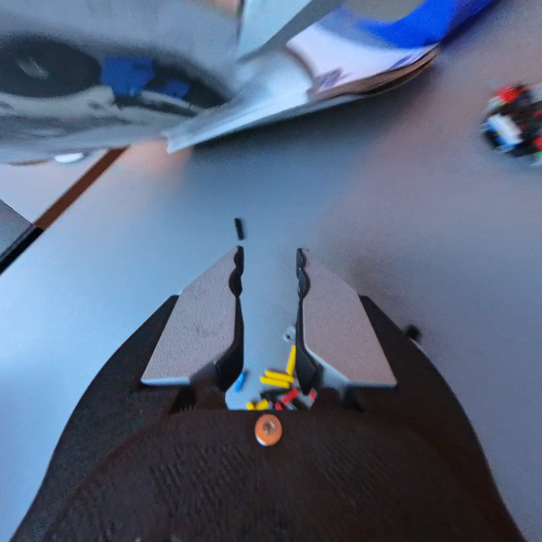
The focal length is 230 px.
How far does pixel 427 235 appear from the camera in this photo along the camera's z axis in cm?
22.3

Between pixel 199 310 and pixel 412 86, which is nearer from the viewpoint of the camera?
pixel 199 310

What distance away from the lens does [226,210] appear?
0.242 meters

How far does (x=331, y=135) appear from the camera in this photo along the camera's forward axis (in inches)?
10.35

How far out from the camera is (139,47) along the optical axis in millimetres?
95

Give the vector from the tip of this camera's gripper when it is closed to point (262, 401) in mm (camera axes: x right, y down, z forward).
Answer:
(-7, 122, 34)

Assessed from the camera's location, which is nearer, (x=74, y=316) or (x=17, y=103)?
(x=17, y=103)

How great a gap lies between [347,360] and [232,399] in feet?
0.516

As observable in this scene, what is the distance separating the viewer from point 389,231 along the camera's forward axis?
0.226m

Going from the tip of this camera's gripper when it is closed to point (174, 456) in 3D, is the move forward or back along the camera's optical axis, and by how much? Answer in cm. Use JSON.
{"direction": "back", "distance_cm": 10.7}

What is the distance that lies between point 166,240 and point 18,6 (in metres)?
0.167

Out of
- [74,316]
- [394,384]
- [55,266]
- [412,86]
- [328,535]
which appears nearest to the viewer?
[328,535]

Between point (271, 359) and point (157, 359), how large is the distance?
0.144m

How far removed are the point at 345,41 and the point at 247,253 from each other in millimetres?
325

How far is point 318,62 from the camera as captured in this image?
0.296 meters

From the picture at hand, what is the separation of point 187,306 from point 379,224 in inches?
8.22

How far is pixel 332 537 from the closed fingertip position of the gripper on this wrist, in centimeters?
13.0

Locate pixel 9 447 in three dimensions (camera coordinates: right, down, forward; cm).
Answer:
(-21.8, 14.7, 18.9)

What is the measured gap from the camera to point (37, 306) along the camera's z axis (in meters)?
0.219

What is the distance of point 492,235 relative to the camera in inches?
8.61

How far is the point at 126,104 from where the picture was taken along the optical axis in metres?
0.134

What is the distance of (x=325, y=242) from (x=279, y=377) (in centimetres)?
13.2

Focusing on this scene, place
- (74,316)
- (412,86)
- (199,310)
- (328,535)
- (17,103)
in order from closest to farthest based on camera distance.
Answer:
(328,535), (199,310), (17,103), (74,316), (412,86)

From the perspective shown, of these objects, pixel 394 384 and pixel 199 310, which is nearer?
pixel 394 384

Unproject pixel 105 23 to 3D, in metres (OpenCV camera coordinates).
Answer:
(-0.059, -0.088, 0.080)

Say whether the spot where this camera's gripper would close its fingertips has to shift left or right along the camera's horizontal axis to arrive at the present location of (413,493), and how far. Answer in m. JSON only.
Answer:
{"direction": "right", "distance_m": 0.026}

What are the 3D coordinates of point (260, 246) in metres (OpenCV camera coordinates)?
(-0.011, -0.025, 0.229)
